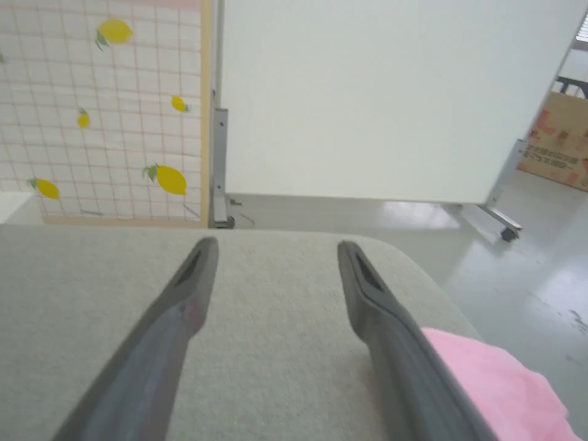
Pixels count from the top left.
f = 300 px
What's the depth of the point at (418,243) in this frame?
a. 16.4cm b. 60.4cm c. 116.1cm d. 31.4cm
c
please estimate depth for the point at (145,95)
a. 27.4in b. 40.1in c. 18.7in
a
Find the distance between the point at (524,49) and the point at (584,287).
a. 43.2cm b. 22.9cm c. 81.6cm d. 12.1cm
c
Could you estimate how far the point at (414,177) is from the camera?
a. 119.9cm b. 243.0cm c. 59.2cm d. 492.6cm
a
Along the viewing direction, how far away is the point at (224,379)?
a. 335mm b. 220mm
b
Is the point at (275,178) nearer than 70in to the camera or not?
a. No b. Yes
b
